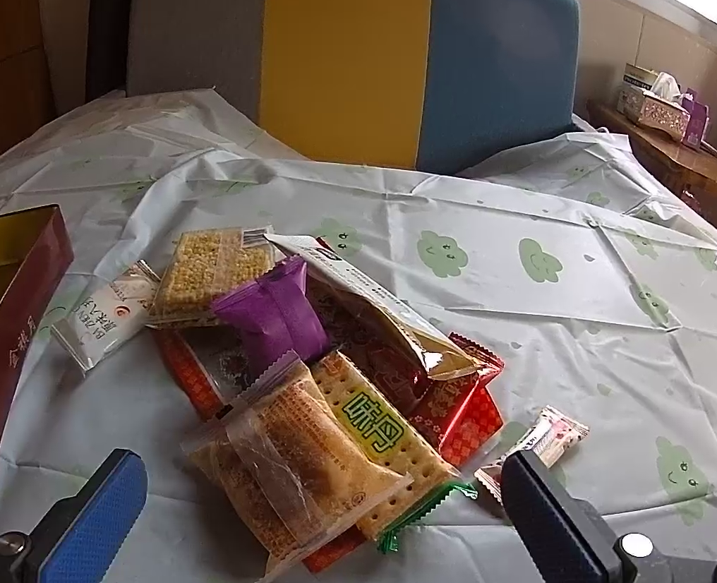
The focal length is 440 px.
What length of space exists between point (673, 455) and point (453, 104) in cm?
88.4

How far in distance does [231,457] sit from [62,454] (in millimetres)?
105

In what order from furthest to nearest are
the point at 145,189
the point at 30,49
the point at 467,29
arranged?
the point at 30,49
the point at 467,29
the point at 145,189

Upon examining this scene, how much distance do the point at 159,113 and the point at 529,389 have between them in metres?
0.707

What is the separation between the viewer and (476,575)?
0.541 feet

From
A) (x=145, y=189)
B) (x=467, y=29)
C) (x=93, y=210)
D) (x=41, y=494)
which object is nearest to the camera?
(x=41, y=494)

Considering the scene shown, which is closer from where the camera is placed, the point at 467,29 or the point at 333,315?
the point at 333,315

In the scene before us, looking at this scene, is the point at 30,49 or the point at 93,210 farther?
the point at 30,49

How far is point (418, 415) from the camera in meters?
0.215

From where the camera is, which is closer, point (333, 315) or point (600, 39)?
point (333, 315)

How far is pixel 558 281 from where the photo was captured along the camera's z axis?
36.7cm

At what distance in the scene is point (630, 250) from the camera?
433 mm

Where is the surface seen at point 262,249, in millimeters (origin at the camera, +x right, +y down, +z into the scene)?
(-66, -30, 295)

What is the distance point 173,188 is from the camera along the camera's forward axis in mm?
417

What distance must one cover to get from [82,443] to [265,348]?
4.66 inches

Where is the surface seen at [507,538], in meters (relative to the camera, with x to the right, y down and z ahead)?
(0.076, 0.120, 0.181)

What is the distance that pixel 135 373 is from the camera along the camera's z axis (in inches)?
9.26

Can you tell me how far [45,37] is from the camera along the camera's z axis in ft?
3.413

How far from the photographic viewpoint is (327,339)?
0.782 feet

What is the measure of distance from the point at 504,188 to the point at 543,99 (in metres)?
0.586

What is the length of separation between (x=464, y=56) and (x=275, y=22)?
0.438 m

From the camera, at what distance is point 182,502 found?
0.177 m

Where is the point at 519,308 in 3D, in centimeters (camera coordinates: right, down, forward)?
(12.9, 1.2, 33.0)
